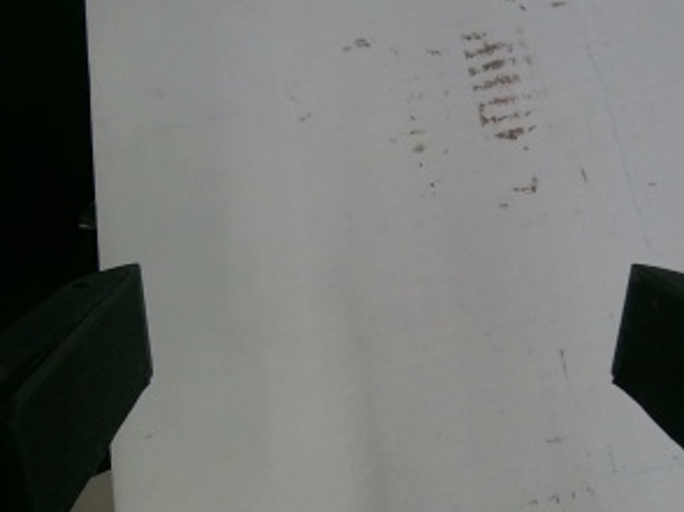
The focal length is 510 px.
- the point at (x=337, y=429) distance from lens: 258 millimetres
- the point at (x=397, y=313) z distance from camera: 271 millimetres
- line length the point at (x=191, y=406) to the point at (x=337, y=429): 76 millimetres
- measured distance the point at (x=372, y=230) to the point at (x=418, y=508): 145 millimetres
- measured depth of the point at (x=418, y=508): 251 millimetres
